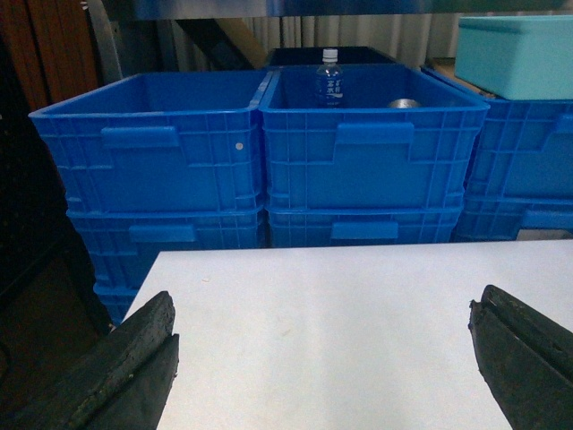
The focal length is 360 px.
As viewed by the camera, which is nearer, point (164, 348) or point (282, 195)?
point (164, 348)

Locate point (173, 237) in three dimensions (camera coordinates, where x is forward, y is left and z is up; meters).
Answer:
(0.570, 0.189, -0.025)

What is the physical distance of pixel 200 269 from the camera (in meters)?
0.534

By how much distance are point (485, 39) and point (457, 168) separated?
8.17 inches

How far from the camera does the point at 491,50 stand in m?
0.539

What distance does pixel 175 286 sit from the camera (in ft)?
1.645

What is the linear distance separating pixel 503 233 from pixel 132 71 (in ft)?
2.783

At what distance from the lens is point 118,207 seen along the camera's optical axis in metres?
0.560

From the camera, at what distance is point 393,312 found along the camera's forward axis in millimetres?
452

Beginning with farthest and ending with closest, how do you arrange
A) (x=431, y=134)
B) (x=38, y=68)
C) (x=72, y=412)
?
1. (x=38, y=68)
2. (x=431, y=134)
3. (x=72, y=412)

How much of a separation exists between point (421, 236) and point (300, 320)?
0.267 meters

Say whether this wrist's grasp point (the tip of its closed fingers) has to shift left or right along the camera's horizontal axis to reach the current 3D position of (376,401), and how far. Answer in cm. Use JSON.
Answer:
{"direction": "right", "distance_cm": 7.0}

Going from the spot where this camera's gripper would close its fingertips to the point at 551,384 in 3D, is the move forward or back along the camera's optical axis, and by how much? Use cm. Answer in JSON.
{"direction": "back", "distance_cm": 2.9}

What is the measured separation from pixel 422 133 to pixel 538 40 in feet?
0.600

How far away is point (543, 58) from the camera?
48.1 cm

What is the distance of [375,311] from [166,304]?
0.393 m

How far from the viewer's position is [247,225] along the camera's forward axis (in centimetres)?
57.6

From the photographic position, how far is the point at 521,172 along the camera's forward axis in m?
0.571

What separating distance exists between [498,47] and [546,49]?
0.065 meters

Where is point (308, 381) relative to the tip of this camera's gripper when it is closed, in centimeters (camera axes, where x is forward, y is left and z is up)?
(26.8, -0.6, -14.0)

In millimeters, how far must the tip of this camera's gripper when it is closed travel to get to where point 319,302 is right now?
379

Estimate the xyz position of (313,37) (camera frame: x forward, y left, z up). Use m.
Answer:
(1.907, -0.105, 0.973)

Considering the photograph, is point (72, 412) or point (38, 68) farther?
point (38, 68)

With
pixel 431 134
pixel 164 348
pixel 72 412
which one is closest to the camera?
pixel 72 412

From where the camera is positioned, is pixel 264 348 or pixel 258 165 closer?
pixel 264 348

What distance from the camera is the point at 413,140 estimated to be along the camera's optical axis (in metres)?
0.495

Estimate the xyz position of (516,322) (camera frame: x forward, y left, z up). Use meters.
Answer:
(0.084, -0.052, -0.024)
